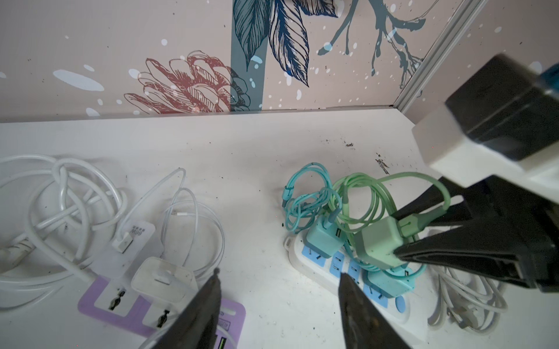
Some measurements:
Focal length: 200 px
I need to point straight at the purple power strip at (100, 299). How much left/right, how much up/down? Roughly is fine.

174 millimeters to the left; 103 millimeters down

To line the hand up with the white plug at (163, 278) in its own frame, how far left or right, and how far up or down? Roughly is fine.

95 millimeters to the left; 61 millimeters down

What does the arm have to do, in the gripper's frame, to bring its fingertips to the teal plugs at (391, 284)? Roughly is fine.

136 millimeters to the right; 133 millimeters down; 89 millimeters forward

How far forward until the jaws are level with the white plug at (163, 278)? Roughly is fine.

45 millimeters

